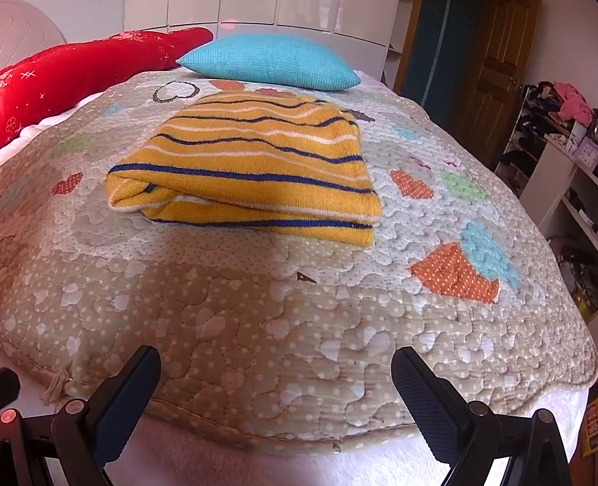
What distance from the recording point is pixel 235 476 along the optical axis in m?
0.093

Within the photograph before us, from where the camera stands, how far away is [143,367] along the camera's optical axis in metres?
0.081

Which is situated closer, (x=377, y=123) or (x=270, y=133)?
(x=270, y=133)

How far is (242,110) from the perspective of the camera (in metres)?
0.243

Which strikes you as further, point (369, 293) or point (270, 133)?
point (270, 133)

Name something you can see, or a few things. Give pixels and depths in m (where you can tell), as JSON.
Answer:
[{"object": "turquoise pillow", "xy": [271, 62], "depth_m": 0.552}, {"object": "long red bolster", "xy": [32, 91]}, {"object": "wooden door", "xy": [492, 77]}]

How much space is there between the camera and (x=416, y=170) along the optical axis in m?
0.342

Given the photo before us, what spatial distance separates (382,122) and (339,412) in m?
0.505

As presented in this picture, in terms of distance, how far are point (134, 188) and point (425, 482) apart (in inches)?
10.47

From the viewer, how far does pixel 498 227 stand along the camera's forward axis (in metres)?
0.287

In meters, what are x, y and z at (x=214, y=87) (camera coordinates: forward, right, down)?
(0.516, -0.176, -0.343)

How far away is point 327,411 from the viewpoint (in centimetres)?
12.0

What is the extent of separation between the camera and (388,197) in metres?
0.280

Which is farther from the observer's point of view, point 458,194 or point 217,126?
point 458,194

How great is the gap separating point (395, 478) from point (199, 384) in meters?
0.116

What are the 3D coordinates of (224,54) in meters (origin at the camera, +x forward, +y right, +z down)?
(0.531, -0.163, -0.454)

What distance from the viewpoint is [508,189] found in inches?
15.25

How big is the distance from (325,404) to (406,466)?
2.40 inches
